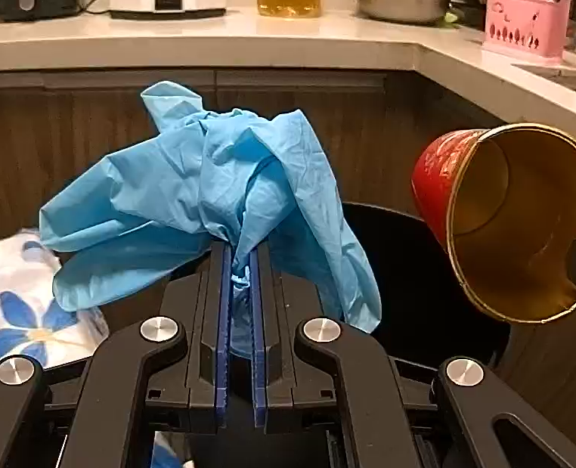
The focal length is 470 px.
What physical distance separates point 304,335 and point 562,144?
0.113 metres

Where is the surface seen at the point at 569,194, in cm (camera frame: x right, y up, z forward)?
(10.9, 0.9, 15.4)

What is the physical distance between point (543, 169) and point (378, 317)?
0.295 ft

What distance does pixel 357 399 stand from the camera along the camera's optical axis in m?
0.072

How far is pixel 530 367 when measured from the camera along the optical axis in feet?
1.633

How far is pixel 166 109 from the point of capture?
138mm

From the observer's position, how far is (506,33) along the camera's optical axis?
2.244 ft

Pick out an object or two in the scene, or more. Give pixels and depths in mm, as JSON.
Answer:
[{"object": "L-shaped counter", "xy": [169, 40], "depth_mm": 645}, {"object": "crumpled blue glove", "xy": [199, 192], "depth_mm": 116}, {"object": "cup", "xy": [510, 214], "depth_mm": 186}, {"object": "black trash bin", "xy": [413, 252], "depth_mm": 373}]

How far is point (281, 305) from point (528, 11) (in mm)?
769

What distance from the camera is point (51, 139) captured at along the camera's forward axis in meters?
0.706

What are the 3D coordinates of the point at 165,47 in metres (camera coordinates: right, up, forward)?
(-0.187, 0.284, 0.649)

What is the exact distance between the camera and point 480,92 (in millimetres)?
538

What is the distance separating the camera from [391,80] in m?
0.755

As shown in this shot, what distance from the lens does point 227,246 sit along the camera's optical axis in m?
0.115

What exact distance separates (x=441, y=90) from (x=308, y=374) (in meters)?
0.705

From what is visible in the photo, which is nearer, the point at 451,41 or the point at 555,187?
the point at 555,187

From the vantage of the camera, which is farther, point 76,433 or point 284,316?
point 284,316

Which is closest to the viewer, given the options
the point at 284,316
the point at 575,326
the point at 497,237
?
the point at 284,316
